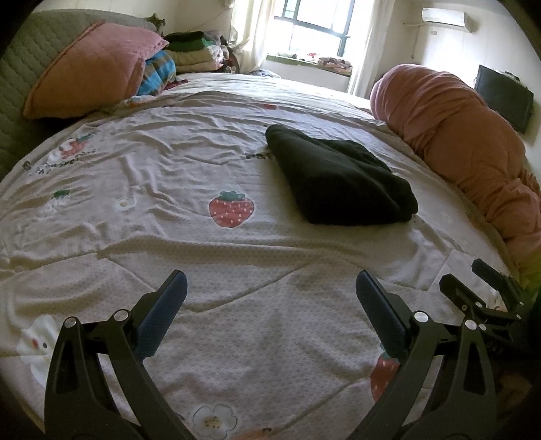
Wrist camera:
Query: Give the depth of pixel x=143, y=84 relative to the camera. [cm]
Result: about 49.7 centimetres
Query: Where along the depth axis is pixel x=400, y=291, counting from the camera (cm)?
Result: about 18.6 centimetres
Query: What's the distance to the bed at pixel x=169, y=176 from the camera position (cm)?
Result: about 29.0 centimetres
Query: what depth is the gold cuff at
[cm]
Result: not found
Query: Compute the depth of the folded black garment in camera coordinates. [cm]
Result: about 23.4 centimetres
